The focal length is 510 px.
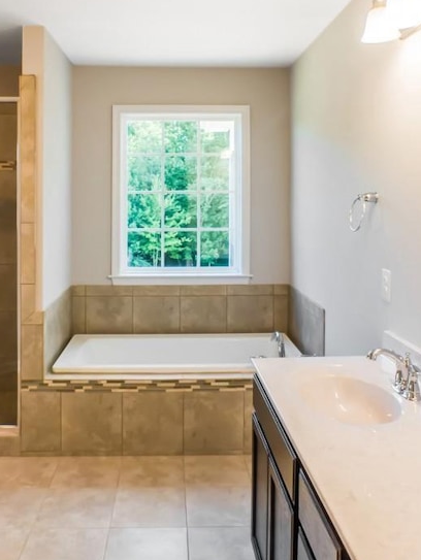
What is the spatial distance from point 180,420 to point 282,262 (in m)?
1.42

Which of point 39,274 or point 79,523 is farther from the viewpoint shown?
point 39,274

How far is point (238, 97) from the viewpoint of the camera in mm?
3635

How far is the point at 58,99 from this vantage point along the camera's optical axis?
3118mm

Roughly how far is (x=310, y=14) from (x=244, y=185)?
138cm

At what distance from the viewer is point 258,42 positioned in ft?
9.90

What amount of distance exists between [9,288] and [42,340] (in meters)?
0.40

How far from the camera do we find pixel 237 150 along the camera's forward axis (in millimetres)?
3736

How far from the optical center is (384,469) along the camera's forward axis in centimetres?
128

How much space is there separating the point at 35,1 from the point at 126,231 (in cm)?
174

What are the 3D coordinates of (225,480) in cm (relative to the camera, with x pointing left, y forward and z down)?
(-7, 280, 103)

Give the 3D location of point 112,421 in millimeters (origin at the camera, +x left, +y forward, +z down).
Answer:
(562, 2995, 796)

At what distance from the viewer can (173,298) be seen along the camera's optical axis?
376 centimetres

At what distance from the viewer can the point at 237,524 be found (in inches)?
96.0

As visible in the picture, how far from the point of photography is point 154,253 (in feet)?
12.6

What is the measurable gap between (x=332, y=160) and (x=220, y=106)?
1209 millimetres

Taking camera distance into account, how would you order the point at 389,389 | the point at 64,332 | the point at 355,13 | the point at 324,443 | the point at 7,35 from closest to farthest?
the point at 324,443 < the point at 389,389 < the point at 355,13 < the point at 7,35 < the point at 64,332

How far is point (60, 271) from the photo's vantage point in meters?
3.34

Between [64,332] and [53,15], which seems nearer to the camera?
[53,15]

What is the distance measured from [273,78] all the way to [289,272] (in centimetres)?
144

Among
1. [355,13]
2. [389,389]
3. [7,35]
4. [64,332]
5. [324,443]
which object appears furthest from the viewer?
[64,332]

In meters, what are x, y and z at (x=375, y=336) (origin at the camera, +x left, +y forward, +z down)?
(-0.72, 2.30, 0.24)

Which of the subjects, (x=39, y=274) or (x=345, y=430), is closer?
(x=345, y=430)
